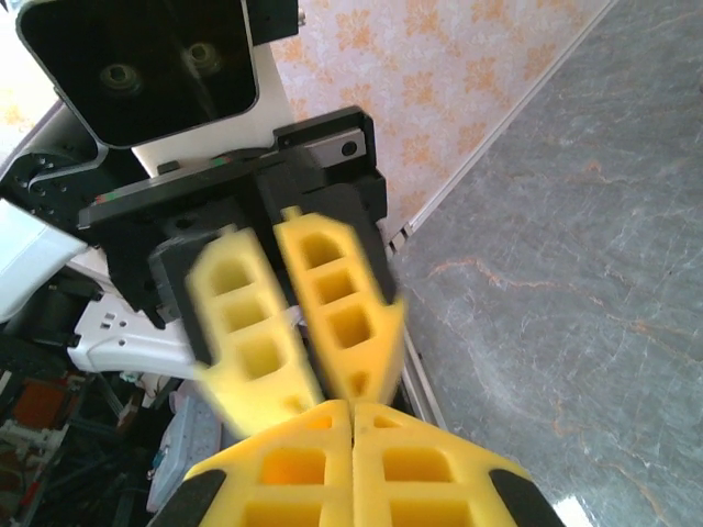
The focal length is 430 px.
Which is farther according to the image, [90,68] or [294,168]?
[294,168]

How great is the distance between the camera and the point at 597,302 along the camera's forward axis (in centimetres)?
36.1

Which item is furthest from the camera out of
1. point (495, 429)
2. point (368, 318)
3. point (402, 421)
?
point (495, 429)

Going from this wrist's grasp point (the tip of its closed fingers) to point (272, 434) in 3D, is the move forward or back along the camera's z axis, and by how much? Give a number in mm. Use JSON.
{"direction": "back", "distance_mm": 19}

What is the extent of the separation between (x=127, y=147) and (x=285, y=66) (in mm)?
531

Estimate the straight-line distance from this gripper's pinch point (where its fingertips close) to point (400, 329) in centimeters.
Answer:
2.8

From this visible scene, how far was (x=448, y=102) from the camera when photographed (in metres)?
0.648

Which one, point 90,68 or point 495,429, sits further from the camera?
point 495,429

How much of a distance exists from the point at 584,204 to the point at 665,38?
0.635 feet

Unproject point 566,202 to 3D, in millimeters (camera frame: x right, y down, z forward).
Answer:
(215, -59, 438)

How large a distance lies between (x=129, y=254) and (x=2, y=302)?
280 mm

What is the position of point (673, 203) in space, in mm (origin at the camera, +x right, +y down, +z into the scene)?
(260, -46, 348)

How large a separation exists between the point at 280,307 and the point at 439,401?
0.380 metres

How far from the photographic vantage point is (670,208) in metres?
0.348

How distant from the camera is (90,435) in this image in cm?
331.7

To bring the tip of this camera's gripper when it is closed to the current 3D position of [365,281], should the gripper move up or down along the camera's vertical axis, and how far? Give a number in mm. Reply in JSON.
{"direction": "up", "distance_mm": 29}

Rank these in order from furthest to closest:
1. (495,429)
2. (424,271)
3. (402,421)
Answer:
(424,271) → (495,429) → (402,421)

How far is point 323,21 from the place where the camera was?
0.562m

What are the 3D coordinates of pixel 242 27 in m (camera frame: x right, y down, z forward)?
(-0.025, -0.051, 0.094)

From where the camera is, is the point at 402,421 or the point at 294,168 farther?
the point at 294,168

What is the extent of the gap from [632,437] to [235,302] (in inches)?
12.27

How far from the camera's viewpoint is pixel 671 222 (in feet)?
1.123

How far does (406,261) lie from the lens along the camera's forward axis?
0.617m

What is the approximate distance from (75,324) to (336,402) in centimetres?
37.7

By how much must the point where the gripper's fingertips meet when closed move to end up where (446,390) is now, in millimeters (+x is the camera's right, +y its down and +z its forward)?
(94, 101, 355)

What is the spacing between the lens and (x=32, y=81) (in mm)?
538

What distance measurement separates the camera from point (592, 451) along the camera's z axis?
31.0 cm
